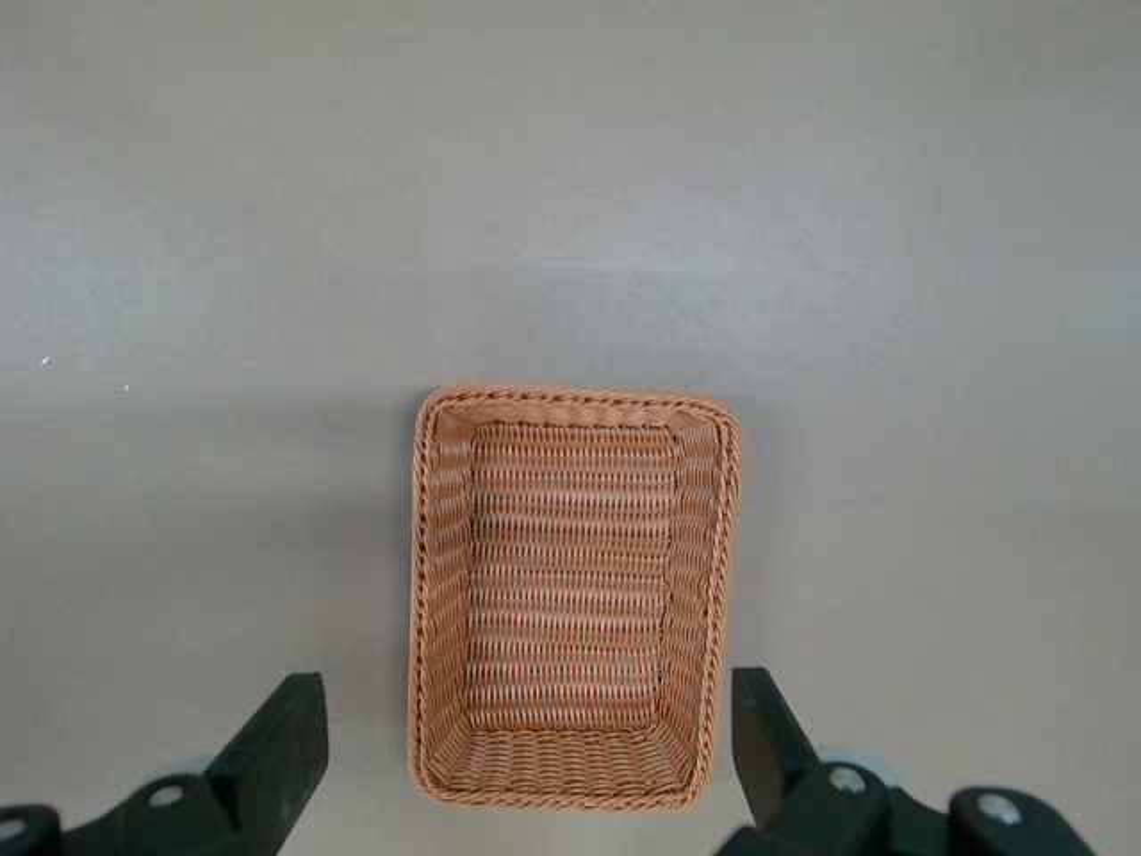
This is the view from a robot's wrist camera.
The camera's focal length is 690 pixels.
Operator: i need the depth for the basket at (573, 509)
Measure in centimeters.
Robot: Approximately 58cm.
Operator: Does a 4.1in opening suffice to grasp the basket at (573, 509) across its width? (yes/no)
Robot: No.
